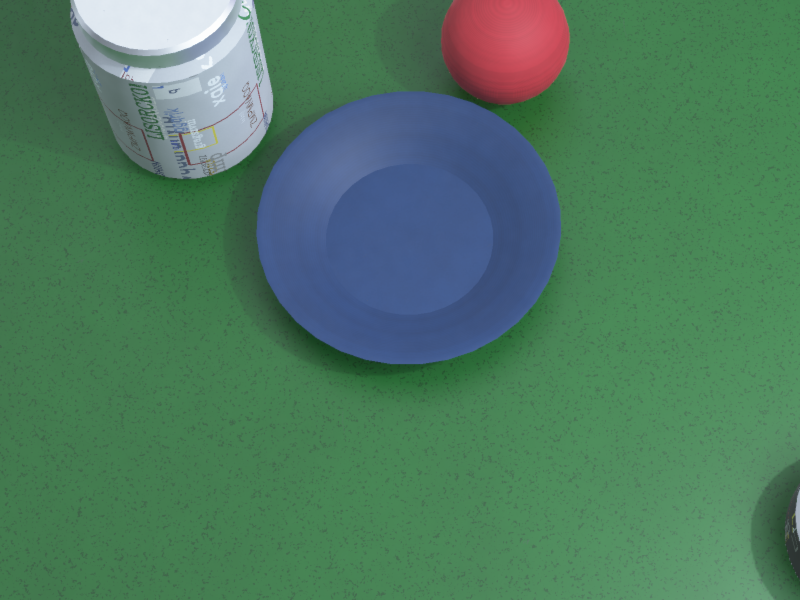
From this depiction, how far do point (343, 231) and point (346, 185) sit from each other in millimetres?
26

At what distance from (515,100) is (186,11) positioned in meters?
0.18

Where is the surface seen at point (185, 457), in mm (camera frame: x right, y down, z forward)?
(-105, 77, 778)

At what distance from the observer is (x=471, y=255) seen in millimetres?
812

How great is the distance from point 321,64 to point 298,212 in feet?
0.32

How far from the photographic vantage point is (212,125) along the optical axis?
792 millimetres

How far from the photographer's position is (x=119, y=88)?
2.494 feet

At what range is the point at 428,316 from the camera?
0.80 metres

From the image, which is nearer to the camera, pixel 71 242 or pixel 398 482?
pixel 398 482

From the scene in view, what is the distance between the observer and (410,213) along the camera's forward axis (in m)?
0.82

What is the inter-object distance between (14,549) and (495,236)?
0.28 metres

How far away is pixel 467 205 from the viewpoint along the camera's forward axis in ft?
2.70

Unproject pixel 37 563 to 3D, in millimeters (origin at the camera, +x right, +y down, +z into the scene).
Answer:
(-173, 125, 759)

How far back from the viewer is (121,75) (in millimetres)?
748

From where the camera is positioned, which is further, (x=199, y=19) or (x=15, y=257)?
(x=15, y=257)

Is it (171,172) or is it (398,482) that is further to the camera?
(171,172)

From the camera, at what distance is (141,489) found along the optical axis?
773 millimetres
